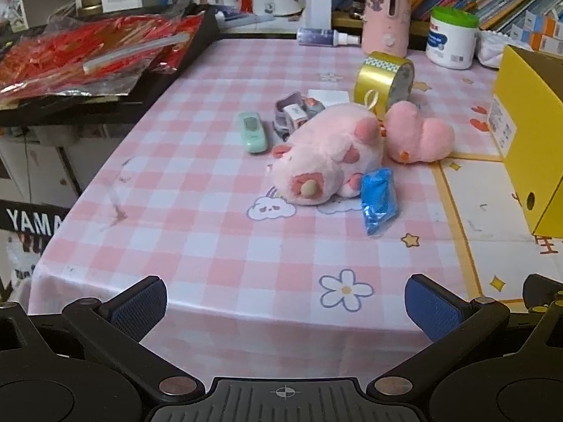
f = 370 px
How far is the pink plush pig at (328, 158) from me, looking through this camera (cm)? 30.5 centimeters
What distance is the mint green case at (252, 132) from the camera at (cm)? 39.4 centimeters
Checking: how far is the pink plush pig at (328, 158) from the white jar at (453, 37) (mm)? 435 millimeters
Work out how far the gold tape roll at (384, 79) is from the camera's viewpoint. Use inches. 15.5 inches
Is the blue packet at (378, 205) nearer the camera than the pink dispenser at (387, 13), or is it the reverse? The blue packet
